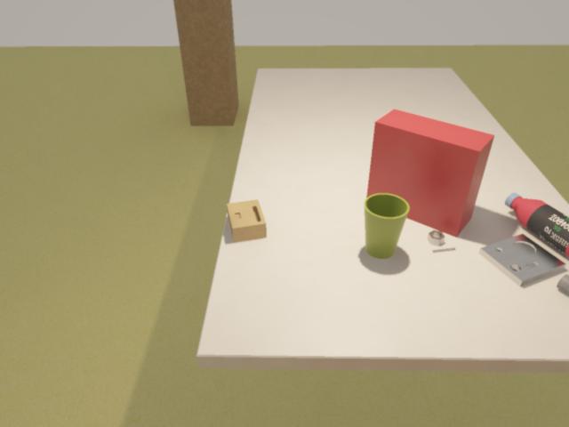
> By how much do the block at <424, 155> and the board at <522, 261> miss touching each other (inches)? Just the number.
2.0
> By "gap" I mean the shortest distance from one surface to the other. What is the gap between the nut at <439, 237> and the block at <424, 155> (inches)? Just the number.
0.7
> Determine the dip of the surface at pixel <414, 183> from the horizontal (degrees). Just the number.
90
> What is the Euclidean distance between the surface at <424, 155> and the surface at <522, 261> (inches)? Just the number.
9.5
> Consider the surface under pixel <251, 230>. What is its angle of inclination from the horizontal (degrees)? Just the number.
89
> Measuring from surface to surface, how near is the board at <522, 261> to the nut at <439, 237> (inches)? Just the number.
2.4
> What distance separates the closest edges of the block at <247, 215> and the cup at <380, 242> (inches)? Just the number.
6.9
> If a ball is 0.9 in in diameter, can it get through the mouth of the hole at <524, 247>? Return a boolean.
True
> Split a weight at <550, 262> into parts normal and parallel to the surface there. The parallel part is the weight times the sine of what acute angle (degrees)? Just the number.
0
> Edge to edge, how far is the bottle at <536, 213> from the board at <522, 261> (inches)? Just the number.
0.7
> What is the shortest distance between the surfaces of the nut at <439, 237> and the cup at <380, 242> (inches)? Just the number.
2.6
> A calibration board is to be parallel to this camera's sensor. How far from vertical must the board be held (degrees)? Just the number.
35
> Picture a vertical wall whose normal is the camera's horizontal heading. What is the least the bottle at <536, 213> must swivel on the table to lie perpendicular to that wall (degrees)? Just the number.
24
